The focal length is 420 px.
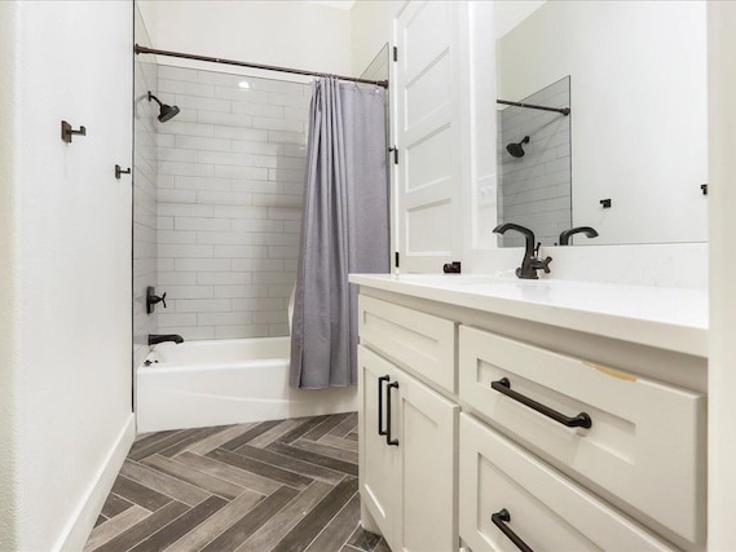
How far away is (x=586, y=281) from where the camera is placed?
1.19 metres

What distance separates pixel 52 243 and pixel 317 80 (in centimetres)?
186

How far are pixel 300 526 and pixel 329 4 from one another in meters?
3.46

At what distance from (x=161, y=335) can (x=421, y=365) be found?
2223mm

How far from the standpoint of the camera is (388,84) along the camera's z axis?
2490mm

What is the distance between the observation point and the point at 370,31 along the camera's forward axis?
285cm

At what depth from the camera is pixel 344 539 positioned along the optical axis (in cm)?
140

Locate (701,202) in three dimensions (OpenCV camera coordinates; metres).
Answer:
(0.73, -0.16, 0.94)

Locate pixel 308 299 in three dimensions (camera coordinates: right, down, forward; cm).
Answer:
(-35, 14, 245)

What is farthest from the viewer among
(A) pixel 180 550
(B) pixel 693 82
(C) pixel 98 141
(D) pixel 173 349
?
(D) pixel 173 349

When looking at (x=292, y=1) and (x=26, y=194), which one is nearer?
(x=26, y=194)

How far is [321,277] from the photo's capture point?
8.11 ft

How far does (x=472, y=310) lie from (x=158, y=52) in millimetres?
2394

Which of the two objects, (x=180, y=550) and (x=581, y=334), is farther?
(x=180, y=550)

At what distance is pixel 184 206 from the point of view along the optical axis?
2.93 metres

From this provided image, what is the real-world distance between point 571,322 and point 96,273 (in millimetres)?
1613

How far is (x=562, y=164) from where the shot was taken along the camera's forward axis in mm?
1338

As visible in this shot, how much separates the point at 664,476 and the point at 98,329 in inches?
68.8

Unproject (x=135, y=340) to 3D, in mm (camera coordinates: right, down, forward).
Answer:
(-1232, 342, 2198)

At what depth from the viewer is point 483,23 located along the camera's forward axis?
64.4 inches

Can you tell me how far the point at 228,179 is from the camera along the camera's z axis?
119 inches

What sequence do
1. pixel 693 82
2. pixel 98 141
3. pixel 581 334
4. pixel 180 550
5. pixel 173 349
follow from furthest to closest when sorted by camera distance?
pixel 173 349 > pixel 98 141 > pixel 180 550 > pixel 693 82 > pixel 581 334

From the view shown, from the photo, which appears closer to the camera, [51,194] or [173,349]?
[51,194]
